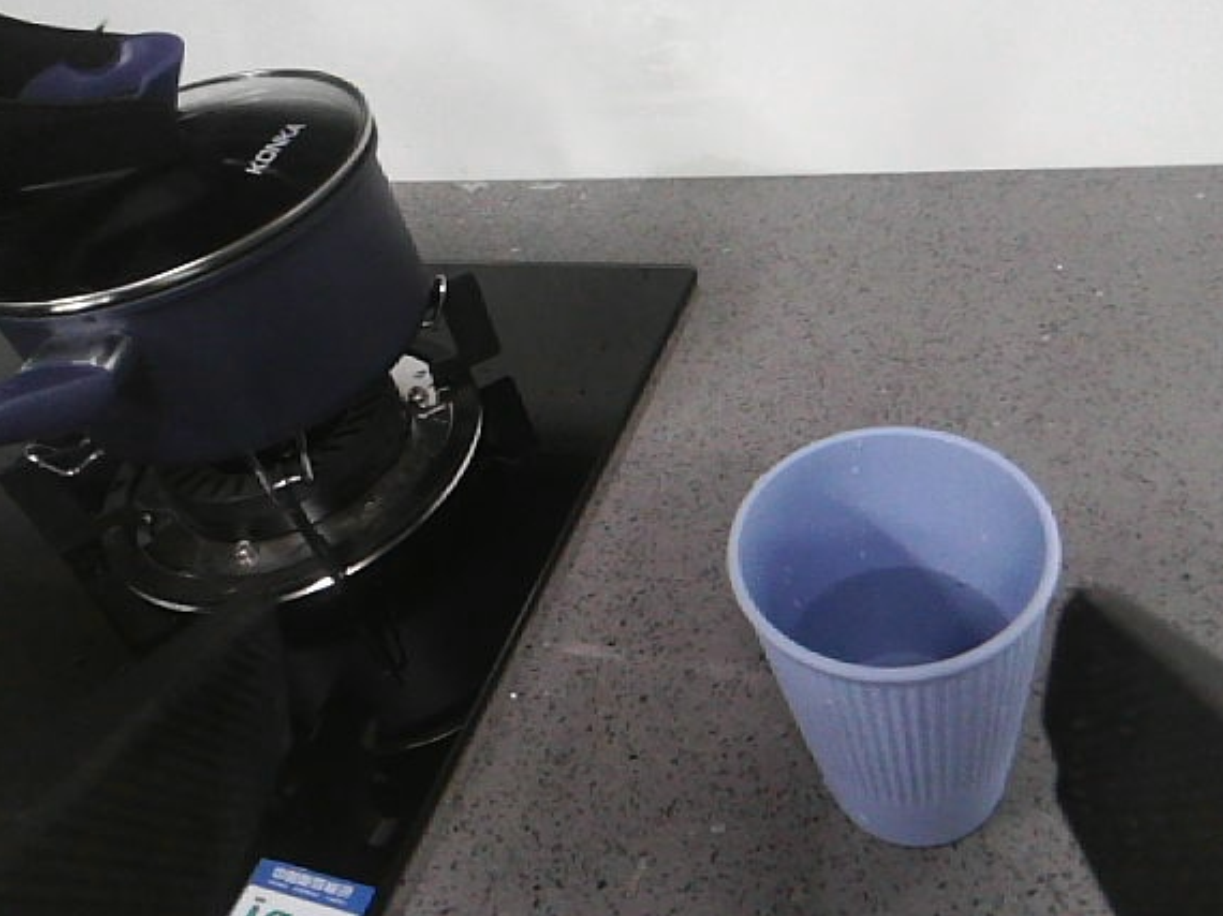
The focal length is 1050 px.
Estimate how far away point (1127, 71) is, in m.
0.543
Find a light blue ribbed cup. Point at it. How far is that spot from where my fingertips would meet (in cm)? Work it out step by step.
Where the fingertips would meet: pixel (688, 668), depth ≈ 11.7 cm
Light blue ribbed cup: pixel (910, 739), depth ≈ 26.1 cm
Forward = object depth - fingertip depth = 26.1 - 11.7 = 14.4 cm
Right of the fingertips ≈ 5.6 cm
Down from the fingertips ≈ 5.6 cm
Straight-line distance = √(forward² + right² + down²) = √(14.4² + 5.6² + 5.6²) = 16.4 cm
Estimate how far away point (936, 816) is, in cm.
29.7
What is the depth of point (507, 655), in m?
0.400
